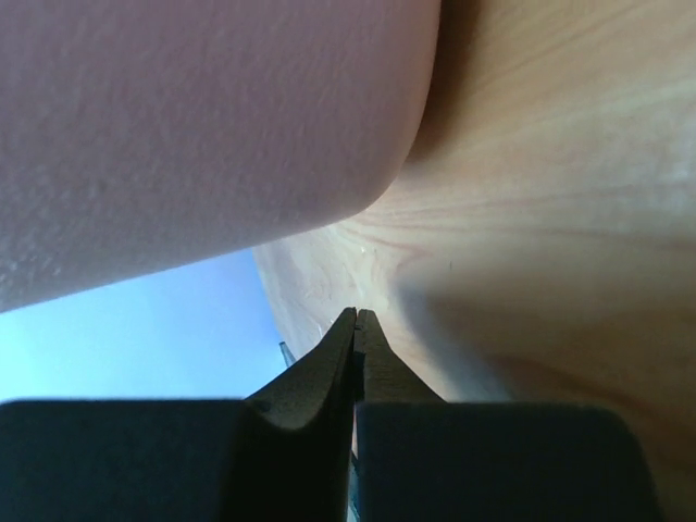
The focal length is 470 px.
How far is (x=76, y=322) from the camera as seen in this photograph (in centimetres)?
84.9

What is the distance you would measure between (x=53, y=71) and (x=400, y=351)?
13.7 centimetres

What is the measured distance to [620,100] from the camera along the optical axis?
5.3 centimetres

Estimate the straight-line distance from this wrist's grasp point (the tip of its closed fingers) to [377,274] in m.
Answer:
0.023

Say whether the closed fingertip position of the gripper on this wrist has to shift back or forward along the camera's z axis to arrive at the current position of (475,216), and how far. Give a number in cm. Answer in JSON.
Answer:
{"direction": "back", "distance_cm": 5.7}

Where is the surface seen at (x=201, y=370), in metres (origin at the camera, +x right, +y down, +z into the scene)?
(-0.277, 0.208, 0.912)

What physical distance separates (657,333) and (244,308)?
2.932 ft

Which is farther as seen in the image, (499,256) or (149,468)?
(499,256)

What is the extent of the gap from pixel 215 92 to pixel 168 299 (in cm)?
88.5

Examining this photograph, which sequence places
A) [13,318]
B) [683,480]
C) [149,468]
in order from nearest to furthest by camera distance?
1. [149,468]
2. [683,480]
3. [13,318]

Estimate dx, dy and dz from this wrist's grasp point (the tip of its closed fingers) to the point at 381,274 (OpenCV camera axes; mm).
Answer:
(8, -14, 14)

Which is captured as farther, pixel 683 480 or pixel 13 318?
pixel 13 318

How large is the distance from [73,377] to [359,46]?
37.62 inches

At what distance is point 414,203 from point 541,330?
48 mm

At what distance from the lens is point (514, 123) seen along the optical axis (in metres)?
0.072

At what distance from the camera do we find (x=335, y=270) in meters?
0.232

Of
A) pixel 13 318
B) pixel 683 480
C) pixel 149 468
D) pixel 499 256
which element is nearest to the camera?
pixel 149 468

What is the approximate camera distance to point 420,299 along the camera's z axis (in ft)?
0.444

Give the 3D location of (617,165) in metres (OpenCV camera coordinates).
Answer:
(0.034, -0.012, 0.056)

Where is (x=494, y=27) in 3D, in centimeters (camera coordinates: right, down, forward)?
(2.2, -3.6, 7.0)

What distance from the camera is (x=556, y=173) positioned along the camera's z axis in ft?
0.219

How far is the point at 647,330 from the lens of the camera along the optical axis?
0.195 ft

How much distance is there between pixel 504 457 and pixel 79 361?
96.8 centimetres

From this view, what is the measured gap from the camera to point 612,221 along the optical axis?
59 mm

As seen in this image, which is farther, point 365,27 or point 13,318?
point 13,318

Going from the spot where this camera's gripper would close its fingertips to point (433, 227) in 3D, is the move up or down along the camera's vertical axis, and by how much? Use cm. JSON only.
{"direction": "up", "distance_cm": 2.7}

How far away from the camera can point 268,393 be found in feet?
0.274
